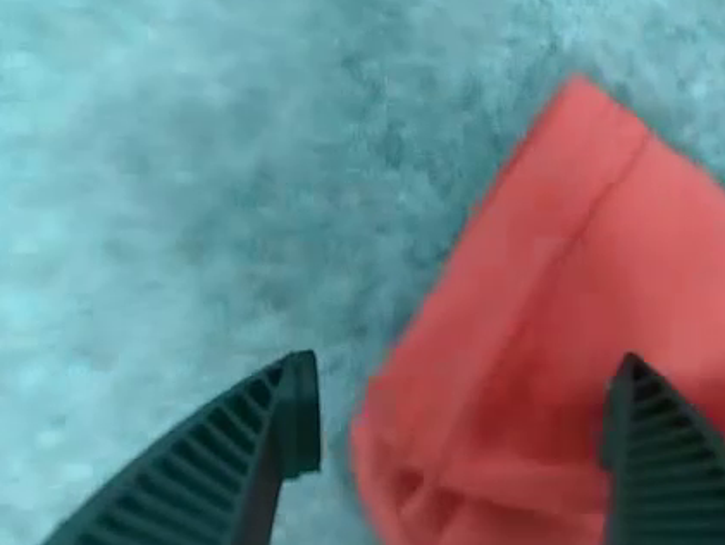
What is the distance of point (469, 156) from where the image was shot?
0.152m

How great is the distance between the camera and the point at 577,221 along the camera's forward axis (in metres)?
0.127

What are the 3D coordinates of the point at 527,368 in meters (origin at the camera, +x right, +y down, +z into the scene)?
(0.027, 0.016, 0.128)

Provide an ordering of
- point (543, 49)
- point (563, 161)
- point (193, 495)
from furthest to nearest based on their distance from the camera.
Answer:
point (543, 49)
point (563, 161)
point (193, 495)

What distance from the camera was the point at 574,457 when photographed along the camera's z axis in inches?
5.07

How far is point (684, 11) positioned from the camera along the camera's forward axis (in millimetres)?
150

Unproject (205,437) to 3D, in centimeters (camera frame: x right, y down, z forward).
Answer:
(-2.2, 2.3, 10.9)

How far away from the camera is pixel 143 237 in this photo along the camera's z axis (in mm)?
156

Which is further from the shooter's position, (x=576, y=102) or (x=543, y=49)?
(x=543, y=49)

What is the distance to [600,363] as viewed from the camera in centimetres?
12.9

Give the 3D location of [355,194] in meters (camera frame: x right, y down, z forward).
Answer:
(-0.001, -0.016, 0.153)

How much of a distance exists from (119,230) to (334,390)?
2.11 inches

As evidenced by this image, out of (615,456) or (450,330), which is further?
(450,330)

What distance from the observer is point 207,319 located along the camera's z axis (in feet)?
0.506

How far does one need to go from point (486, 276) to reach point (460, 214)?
26mm

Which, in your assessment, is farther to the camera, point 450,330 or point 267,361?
point 267,361

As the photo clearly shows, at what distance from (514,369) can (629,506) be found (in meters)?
0.037

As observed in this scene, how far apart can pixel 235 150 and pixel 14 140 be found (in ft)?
0.148

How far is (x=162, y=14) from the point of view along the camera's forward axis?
0.514ft

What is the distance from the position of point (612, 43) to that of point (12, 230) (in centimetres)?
12.5

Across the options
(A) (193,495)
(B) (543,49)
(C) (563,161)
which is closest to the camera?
(A) (193,495)

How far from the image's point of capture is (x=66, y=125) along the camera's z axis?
0.516ft
